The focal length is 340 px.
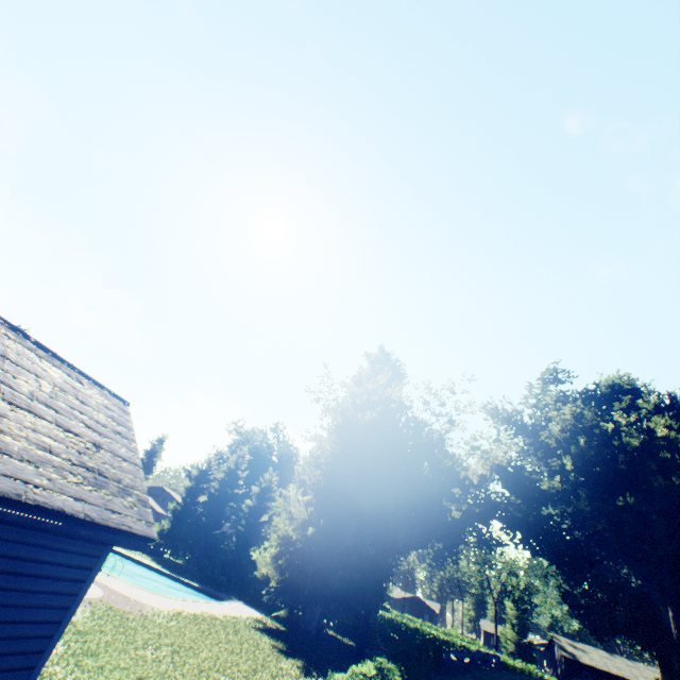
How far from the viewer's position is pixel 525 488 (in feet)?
134

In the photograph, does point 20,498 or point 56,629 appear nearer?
point 20,498

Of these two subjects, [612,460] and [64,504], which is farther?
[612,460]

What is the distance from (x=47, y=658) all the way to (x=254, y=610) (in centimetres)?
2797

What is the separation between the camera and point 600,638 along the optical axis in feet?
141

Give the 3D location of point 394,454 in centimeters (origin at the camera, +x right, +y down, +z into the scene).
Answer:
(436, 911, 2711)

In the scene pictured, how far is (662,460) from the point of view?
3142 centimetres

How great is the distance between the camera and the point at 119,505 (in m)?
5.77

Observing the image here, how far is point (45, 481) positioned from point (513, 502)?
50147mm

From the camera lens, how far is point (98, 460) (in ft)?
19.7

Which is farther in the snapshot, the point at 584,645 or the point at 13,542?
the point at 584,645

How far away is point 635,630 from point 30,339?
6398 centimetres

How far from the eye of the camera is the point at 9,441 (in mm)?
4602

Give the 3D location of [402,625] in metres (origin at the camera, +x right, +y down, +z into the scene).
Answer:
(9.88, 45.36, 54.06)

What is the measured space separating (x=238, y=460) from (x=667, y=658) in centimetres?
5725

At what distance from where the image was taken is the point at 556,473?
38250 millimetres

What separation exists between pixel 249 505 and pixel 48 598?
130 feet

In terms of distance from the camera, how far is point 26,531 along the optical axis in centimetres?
449

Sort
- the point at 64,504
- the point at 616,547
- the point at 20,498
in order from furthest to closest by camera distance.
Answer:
the point at 616,547 > the point at 64,504 > the point at 20,498

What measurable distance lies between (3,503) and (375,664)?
13.9 meters

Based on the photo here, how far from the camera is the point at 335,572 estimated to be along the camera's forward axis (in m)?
23.5

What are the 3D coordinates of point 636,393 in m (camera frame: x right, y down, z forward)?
(31.77, 5.74, 36.38)

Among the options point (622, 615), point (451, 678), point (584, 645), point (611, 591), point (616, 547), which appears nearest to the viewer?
point (451, 678)
